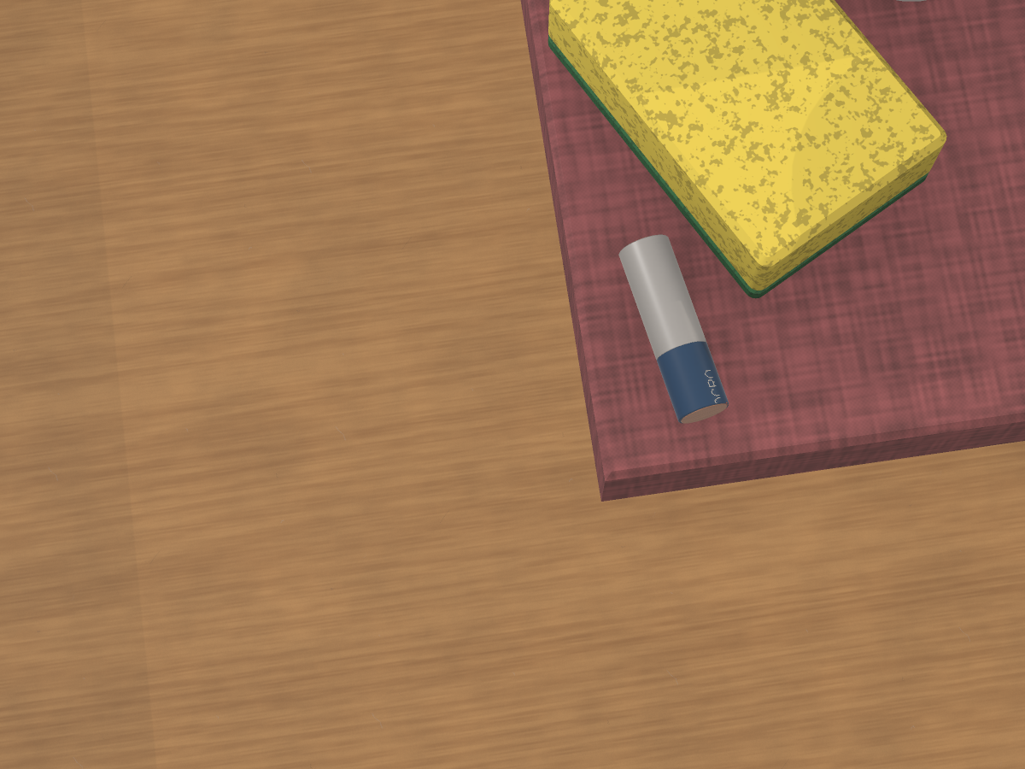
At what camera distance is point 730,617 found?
4.565 feet

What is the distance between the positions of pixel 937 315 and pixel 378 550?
2.889ft

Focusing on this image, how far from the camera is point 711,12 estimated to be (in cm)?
55.0

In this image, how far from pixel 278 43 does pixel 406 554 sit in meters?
0.395

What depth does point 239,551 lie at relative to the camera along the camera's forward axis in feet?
4.606

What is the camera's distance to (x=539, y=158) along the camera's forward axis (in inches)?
58.29

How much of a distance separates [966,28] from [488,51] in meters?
0.944

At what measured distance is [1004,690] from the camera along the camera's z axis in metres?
1.378

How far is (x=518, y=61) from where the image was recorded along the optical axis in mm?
1501

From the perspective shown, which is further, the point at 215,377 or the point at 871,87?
the point at 215,377

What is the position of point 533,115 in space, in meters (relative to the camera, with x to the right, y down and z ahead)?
(0.015, -0.196, 1.489)

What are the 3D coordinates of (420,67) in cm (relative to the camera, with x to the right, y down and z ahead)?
(-6.7, -23.3, 150.0)

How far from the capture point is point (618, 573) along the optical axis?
1399 mm

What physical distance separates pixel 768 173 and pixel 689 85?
3.2 cm

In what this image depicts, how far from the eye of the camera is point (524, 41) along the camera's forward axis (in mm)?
1505

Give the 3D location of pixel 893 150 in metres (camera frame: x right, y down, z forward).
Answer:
(0.101, -0.062, 0.540)

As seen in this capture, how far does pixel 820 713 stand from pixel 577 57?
0.890 m

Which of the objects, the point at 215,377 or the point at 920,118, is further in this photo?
the point at 215,377

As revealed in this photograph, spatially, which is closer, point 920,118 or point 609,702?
point 920,118

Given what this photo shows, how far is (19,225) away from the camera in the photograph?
1468 millimetres
